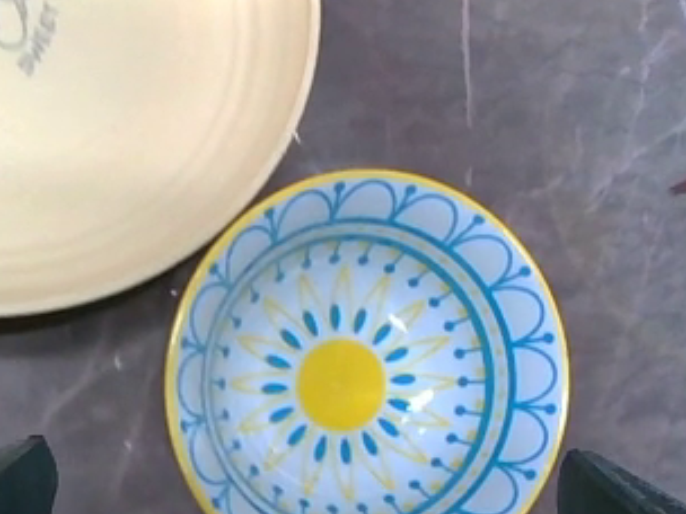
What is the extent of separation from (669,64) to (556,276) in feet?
0.389

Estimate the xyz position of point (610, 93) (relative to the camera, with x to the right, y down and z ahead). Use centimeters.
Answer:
(11.7, -7.1, 39.8)

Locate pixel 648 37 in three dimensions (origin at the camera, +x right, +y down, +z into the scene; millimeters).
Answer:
(138, -98, 411)

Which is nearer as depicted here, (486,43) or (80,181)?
(80,181)

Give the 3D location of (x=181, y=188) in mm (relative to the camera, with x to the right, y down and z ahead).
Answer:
(-49, -20, 270)

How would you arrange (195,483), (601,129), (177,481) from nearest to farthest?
(195,483) < (177,481) < (601,129)

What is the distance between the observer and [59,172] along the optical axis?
26.5cm

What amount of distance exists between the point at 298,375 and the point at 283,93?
90 mm

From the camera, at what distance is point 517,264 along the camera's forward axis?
27.2cm

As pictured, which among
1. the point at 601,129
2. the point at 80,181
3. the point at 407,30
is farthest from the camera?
the point at 601,129

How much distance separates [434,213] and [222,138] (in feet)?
0.226

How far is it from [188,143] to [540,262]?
0.166 metres

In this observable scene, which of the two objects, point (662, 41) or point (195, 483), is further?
point (662, 41)

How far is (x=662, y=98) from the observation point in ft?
1.342

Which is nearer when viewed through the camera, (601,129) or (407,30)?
(407,30)

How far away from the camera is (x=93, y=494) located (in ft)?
0.962

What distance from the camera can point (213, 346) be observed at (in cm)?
26.1

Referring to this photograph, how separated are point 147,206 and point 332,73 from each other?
0.114m

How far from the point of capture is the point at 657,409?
38.4 centimetres

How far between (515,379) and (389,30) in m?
0.157

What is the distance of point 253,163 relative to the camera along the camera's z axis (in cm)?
26.6

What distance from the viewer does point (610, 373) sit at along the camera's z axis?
0.378 m

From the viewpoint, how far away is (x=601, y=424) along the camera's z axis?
1.220ft
